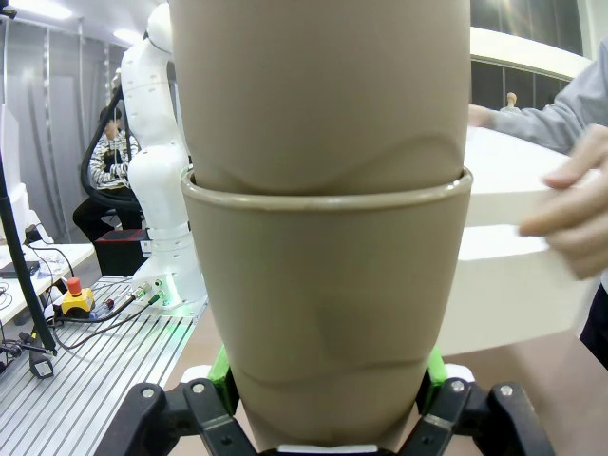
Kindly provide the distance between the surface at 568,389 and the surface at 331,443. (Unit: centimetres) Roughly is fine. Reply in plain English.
The surface at 568,389 and the surface at 331,443 sit about 41cm from each other.
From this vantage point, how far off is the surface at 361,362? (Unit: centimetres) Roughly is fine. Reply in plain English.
The estimated depth of the surface at 361,362 from the camera is 8cm.
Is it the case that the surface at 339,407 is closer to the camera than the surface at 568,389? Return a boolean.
True
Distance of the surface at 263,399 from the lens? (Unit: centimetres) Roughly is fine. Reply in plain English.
The surface at 263,399 appears at a camera distance of 10cm.
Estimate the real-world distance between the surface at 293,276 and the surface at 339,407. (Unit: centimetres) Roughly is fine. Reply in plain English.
The surface at 339,407 lies at a distance from the surface at 293,276 of about 5cm.
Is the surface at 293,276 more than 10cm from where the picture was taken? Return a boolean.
False
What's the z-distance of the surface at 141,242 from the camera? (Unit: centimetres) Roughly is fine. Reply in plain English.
In this image, the depth of the surface at 141,242 is roughly 218cm.
